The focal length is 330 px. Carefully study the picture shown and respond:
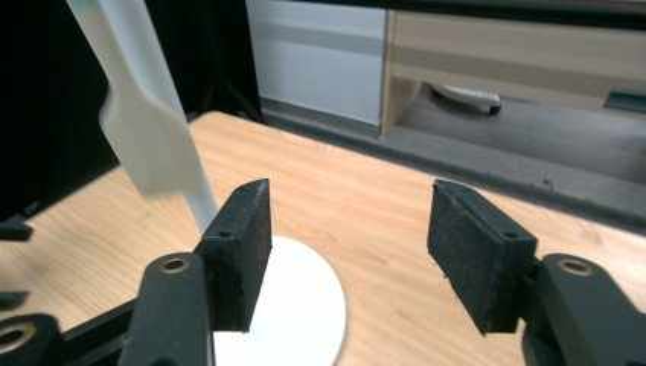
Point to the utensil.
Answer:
[147,128]

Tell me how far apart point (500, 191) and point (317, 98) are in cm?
98.8

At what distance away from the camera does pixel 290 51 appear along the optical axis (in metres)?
1.67

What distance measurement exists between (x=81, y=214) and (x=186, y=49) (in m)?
1.43

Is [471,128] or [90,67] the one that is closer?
[90,67]

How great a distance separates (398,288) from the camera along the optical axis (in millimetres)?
373

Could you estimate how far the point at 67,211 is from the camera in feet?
1.65

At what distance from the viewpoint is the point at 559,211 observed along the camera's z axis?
1283 millimetres

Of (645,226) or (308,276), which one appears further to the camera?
(645,226)

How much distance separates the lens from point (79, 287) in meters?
0.40

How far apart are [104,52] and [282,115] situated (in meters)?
1.86

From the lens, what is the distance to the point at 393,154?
64.34 inches

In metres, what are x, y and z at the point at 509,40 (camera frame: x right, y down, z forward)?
(0.680, -0.517, 1.194)

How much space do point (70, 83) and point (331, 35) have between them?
1090mm

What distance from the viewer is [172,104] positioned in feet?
0.59

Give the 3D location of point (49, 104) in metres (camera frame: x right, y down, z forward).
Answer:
(-1.039, -0.297, 1.251)

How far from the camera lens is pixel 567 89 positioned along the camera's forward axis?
3.886ft

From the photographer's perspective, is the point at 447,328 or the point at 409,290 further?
the point at 409,290
